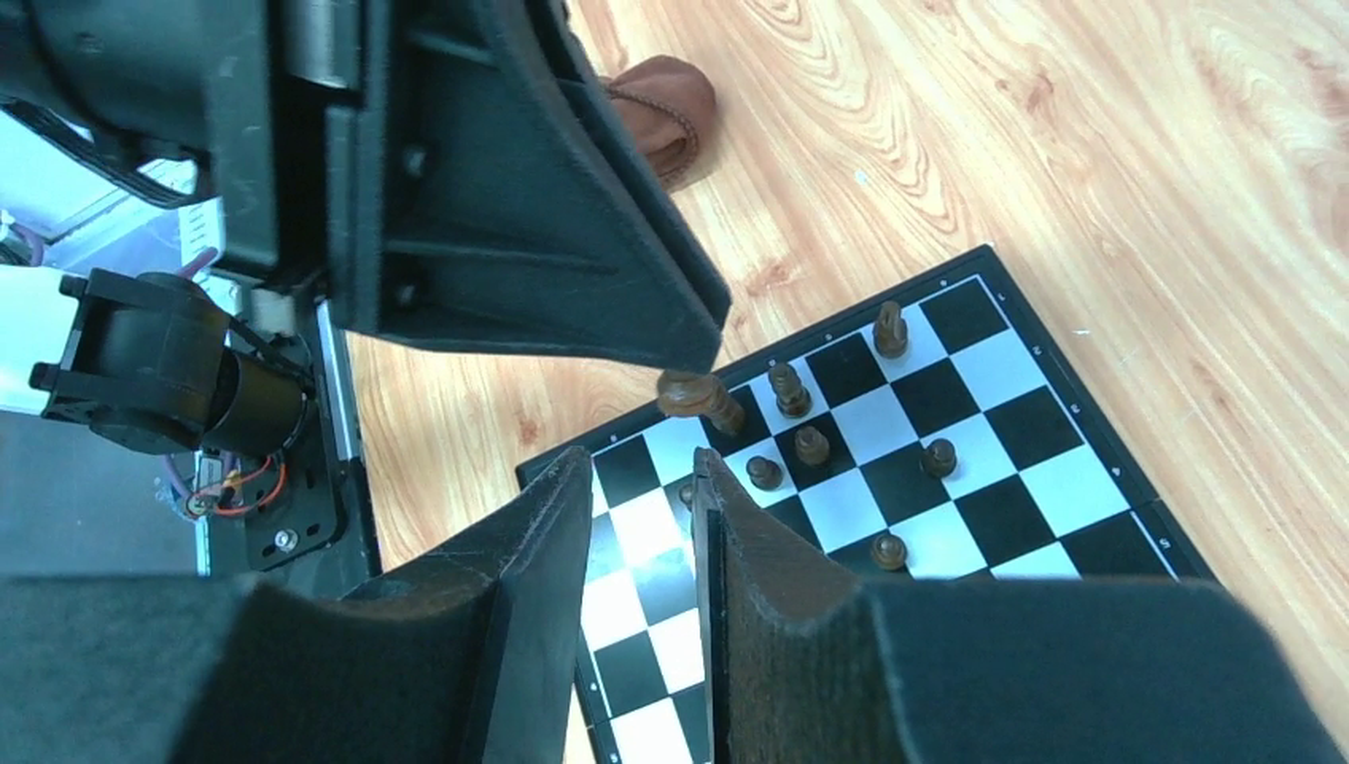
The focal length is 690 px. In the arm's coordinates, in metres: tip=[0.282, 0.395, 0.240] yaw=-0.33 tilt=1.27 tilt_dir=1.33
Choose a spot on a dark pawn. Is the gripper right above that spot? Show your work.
Dark pawn: at (939, 454)
Spot straight below the gripper: (772, 575)
Gap right in the picture ≈ 0.081 m
Gap up in the picture ≈ 0.045 m
Picture right, in the arm's axes = (cos(yaw), sin(yaw)) = (cos(-0.33), sin(-0.33)) = (0.946, -0.324)
Picture up, in the arm's axes = (-sin(yaw), cos(yaw)) = (0.324, 0.946)
Move = gap right × picture right + gap up × picture up = 0.081 × (0.946, -0.324) + 0.045 × (0.324, 0.946) = (0.091, 0.016) m
New position = tip + move = (0.282, 0.395) + (0.091, 0.016) = (0.373, 0.411) m
Length of the move = √(0.091² + 0.016²) = 0.092 m
Lined up (within 0.02 m)? 0.092 ≥ 0.02, so no
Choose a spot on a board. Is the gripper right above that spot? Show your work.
Board: at (1047, 508)
Spot straight below the gripper: (772, 575)
Gap right in the picture ≈ 0.125 m
Gap up in the picture ≈ 0.023 m
Picture right, in the arm's axes = (cos(yaw), sin(yaw)) = (cos(-0.33), sin(-0.33)) = (0.946, -0.324)
Picture up, in the arm's axes = (-sin(yaw), cos(yaw)) = (0.324, 0.946)
Move = gap right × picture right + gap up × picture up = 0.125 × (0.946, -0.324) + 0.023 × (0.324, 0.946) = (0.126, -0.019) m
New position = tip + move = (0.282, 0.395) + (0.126, -0.019) = (0.408, 0.376) m
Length of the move = √(0.126² + (-0.019)²) = 0.127 m
Lined up (within 0.02 m)? 0.127 ≥ 0.02, so no
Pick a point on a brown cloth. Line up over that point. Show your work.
Brown cloth: at (662, 94)
Spot straight below the gripper: (772, 575)
Gap right in the picture ≈ -0.045 m
Gap up in the picture ≈ 0.276 m
Picture right, in the arm's axes = (cos(yaw), sin(yaw)) = (cos(-0.33), sin(-0.33)) = (0.946, -0.324)
Picture up, in the arm's axes = (-sin(yaw), cos(yaw)) = (0.324, 0.946)
Move = gap right × picture right + gap up × picture up = -0.045 × (0.946, -0.324) + 0.276 × (0.324, 0.946) = (0.047, 0.276) m
New position = tip + move = (0.282, 0.395) + (0.047, 0.276) = (0.329, 0.671) m
Length of the move = √(0.047² + 0.276²) = 0.280 m
Lined up already (within 0.02 m)? 0.280 ≥ 0.02, so no
